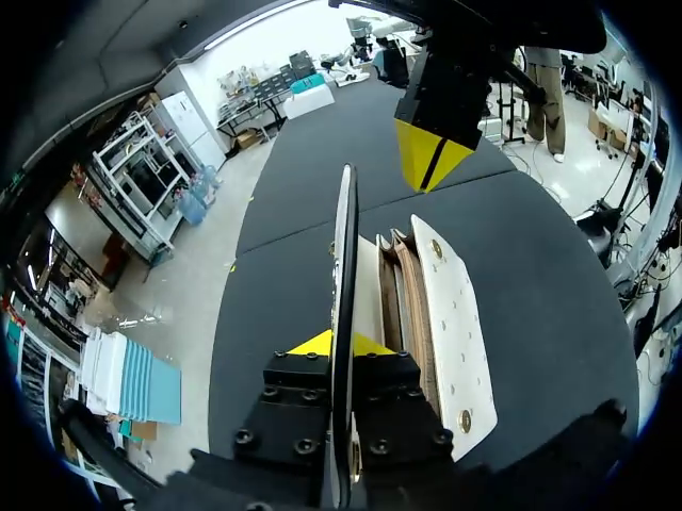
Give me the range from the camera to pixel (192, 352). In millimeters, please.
About 1353 millimeters
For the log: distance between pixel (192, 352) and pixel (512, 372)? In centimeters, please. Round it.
About 190 centimeters
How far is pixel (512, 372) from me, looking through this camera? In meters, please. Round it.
About 0.18 meters
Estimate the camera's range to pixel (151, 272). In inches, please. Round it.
About 98 inches
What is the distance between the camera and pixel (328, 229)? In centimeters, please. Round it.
About 44 centimeters
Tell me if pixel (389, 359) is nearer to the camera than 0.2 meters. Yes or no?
Yes
